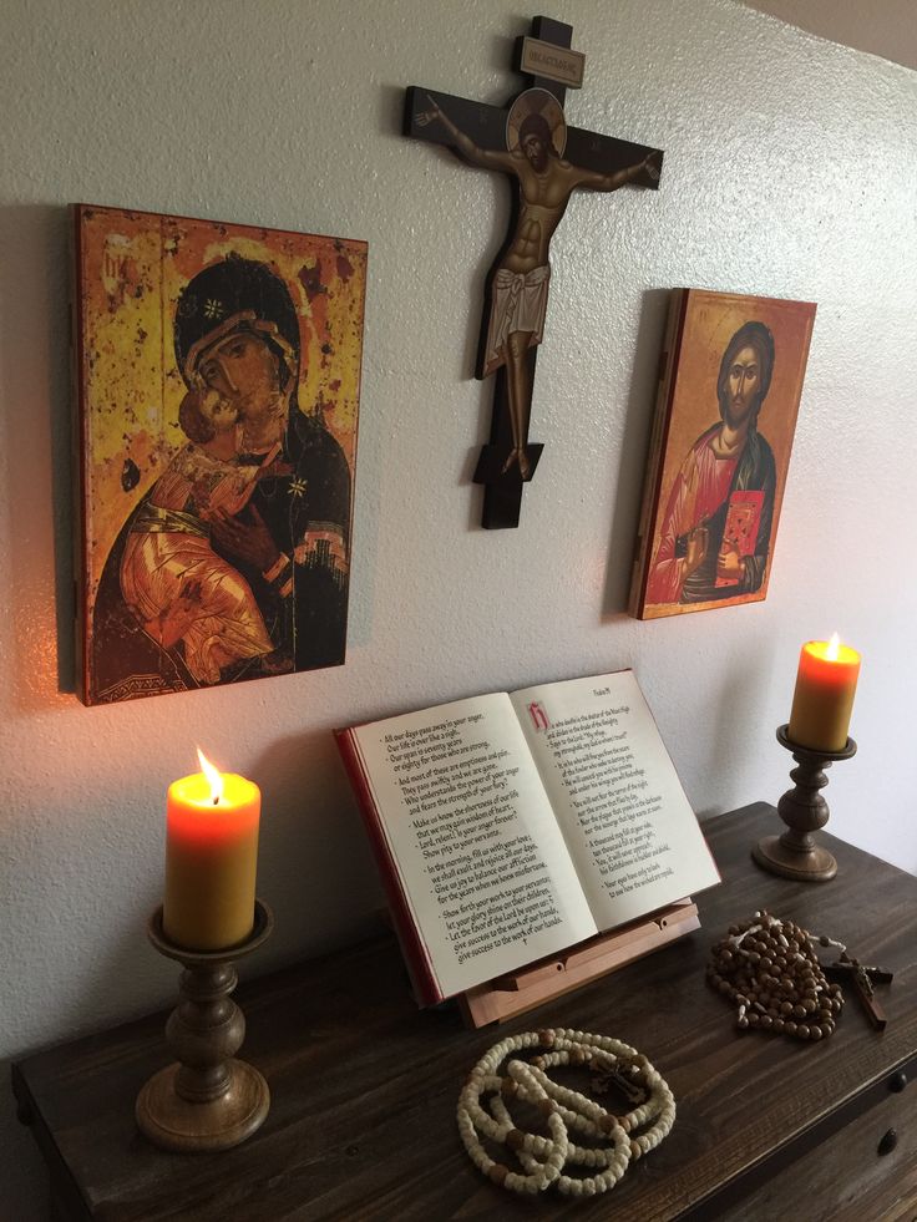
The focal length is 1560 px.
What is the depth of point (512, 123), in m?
1.05
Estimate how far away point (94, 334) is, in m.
0.91
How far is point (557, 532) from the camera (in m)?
1.19
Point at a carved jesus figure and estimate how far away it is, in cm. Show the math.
Location: (530, 238)
Edge pixels: (507, 470), (537, 89)
Span in pixels = √((537 − 507)² + (470 − 89)²) = 382 px
Actual span ≈ 26.6 cm
Distance = focal length × actual span ÷ span in pixels = 1560 × 26.6 ÷ 382 = 108.6 cm
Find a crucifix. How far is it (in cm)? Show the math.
Location: (531, 231)
Edge pixels: (501, 526), (542, 18)
Span in pixels = √((542 − 501)² + (526 − 18)²) = 510 px
Actual span ≈ 35.4 cm
Distance = focal length × actual span ÷ span in pixels = 1560 × 35.4 ÷ 510 = 108.3 cm
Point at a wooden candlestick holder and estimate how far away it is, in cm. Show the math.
Location: (206, 1051)
Edge pixels: (196, 1149), (256, 899)
Span in pixels = √((256 − 196)² + (1149 − 899)²) = 257 px
Actual span ≈ 15.9 cm
Distance = focal length × actual span ÷ span in pixels = 1560 × 15.9 ÷ 257 = 96.5 cm
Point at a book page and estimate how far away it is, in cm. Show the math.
Location: (474, 840)
Edge pixels: (424, 710), (518, 967)
Span in pixels = √((518 − 424)² + (967 − 710)²) = 274 px
Actual span ≈ 19.4 cm
Distance = focal length × actual span ÷ span in pixels = 1560 × 19.4 ÷ 274 = 110.5 cm
